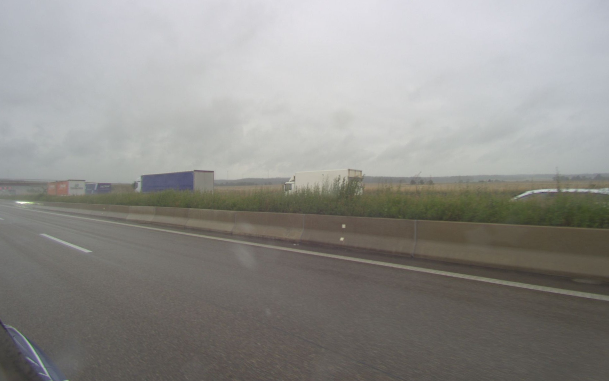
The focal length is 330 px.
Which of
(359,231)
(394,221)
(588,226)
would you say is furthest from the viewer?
(359,231)

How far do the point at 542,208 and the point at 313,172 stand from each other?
997 inches

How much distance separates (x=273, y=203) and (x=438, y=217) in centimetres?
585

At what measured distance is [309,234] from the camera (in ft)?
32.6

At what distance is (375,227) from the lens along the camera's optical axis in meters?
8.48

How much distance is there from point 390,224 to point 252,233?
519cm

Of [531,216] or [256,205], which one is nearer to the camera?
[531,216]

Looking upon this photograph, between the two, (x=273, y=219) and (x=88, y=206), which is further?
(x=88, y=206)

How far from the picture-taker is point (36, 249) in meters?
9.10

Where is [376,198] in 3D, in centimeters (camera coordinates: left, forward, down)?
(-208, 973, 21)

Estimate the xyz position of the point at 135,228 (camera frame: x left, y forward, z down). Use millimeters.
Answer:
(7895, 15452, 1707)

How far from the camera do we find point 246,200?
13.1 meters

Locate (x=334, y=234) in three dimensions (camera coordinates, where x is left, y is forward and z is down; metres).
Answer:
(-0.85, 9.37, 1.20)

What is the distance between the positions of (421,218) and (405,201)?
781mm

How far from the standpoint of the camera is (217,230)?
42.8ft

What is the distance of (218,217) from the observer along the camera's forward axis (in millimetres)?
13224

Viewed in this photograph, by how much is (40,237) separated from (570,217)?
52.7 feet

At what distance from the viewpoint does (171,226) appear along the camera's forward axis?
15.4m

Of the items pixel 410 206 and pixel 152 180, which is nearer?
pixel 410 206

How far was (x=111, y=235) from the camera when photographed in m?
12.7

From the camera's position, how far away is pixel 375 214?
28.7 feet

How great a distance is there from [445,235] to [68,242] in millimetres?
11371

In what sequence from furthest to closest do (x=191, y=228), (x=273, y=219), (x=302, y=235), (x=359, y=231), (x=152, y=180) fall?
(x=152, y=180), (x=191, y=228), (x=273, y=219), (x=302, y=235), (x=359, y=231)
